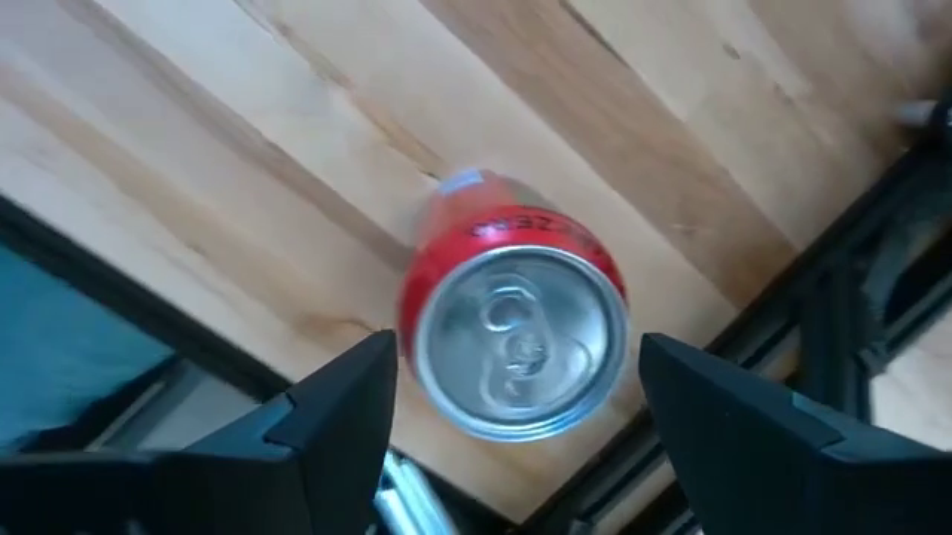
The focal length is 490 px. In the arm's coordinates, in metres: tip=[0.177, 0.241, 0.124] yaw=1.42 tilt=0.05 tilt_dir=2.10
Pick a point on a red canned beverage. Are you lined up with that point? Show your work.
Red canned beverage: pixel (513, 342)
Going straight down, the gripper lands at: (524, 327)
Offset right in the picture ≈ -0.004 m
Offset up in the picture ≈ -0.004 m
Picture right, in the arm's axes = (cos(yaw), sin(yaw)) = (cos(1.42), sin(1.42)) = (0.150, 0.989)
Picture up, in the arm's axes = (-sin(yaw), cos(yaw)) = (-0.989, 0.150)
Move = offset right × picture right + offset up × picture up = -0.004 × (0.150, 0.989) + (-0.004) × (-0.989, 0.150) = (0.003, -0.005) m
Goal = tip + move = (0.177, 0.241) + (0.003, -0.005) = (0.180, 0.236) m
Length of the move = √(0.003² + (-0.005)²) = 0.006 m
Lined up (within 0.02 m)? 0.006 < 0.02, so yes
